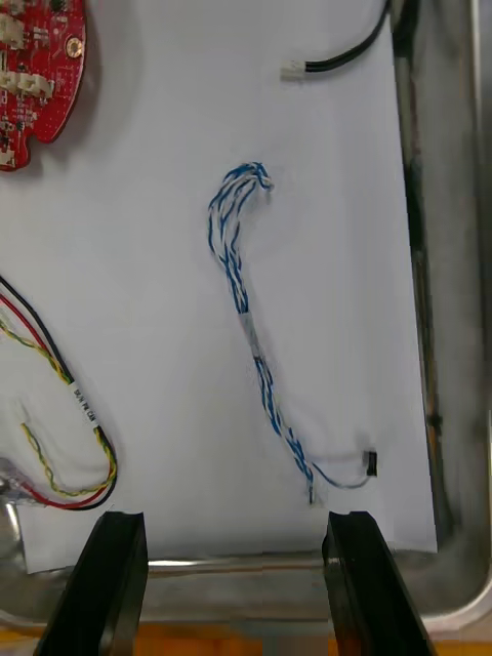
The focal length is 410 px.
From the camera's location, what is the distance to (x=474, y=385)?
0.15 m

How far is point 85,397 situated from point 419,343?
0.504 ft

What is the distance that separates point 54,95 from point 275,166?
85mm

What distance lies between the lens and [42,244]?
177 millimetres

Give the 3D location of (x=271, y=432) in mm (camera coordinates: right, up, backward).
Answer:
(16, -48, -187)

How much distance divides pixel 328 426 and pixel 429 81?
0.458ft

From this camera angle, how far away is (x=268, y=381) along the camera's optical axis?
181mm

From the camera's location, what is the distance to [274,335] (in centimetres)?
17.5

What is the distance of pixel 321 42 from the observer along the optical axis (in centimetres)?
14.4

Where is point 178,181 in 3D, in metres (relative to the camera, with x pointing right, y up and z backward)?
(-0.024, 0.059, -0.163)

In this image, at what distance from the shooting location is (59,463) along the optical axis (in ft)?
0.68

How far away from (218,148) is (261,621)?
0.20 meters

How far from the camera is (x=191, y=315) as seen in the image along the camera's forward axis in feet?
0.58

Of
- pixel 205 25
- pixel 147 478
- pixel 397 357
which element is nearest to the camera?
pixel 205 25

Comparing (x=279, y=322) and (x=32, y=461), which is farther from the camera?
(x=32, y=461)

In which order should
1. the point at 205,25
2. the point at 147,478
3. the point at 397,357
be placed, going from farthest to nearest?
the point at 147,478 > the point at 397,357 > the point at 205,25

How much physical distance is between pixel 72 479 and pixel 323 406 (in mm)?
133

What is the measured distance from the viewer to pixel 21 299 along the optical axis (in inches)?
7.27

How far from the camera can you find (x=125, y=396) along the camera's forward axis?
0.626ft

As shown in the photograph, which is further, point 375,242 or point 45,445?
point 45,445

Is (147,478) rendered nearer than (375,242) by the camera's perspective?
No

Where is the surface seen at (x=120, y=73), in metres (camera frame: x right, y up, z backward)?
(-0.045, 0.098, -0.155)

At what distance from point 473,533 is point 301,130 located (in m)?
0.18
